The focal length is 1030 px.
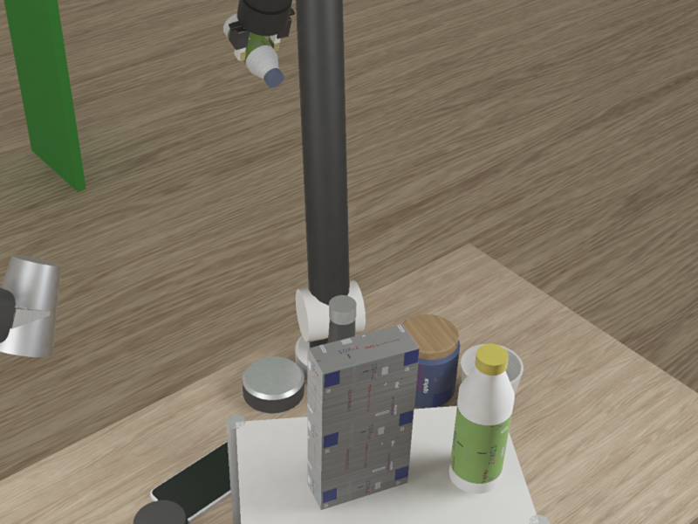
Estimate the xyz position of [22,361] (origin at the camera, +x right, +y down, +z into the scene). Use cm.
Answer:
(-88.3, 26.8, 279.4)

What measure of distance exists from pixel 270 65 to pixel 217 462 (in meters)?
0.640

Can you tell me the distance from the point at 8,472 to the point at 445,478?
5.633 ft

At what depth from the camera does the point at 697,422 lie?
141.3cm

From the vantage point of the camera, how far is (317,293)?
4.551 ft

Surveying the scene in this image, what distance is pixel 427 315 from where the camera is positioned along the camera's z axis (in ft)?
4.645

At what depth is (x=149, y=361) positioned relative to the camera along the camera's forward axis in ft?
9.198

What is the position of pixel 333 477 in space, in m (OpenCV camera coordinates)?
(-0.015, 0.207, 0.997)

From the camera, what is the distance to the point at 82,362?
2.794 metres

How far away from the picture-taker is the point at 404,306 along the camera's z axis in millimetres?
1596

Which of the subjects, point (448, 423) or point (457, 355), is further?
point (457, 355)

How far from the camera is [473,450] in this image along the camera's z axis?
3.299 ft

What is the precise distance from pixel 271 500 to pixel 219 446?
1.082ft

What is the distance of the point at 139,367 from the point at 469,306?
55.98 inches

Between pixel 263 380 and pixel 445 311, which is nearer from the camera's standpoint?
pixel 263 380

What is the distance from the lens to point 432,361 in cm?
136.6
